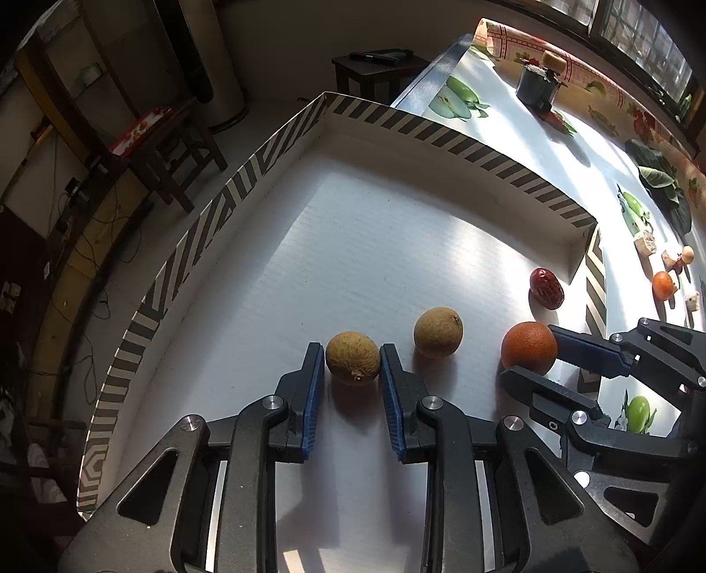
Q: which is nearer, the striped-rim tray at (445, 135) or the red jujube at (546, 288)
A: When the striped-rim tray at (445, 135) and the red jujube at (546, 288) are compared by distance to the camera, the closer is the red jujube.
Q: how far away is the red jujube at (546, 288) from the striped-rim tray at (445, 135)
A: The real-world distance between the striped-rim tray at (445, 135) and the red jujube at (546, 288) is approximately 11.9 cm.
Q: What's the z-distance of the brown longan at (352, 357) from the camera?
A: The camera's distance to the brown longan at (352, 357) comes out to 10.8 cm.
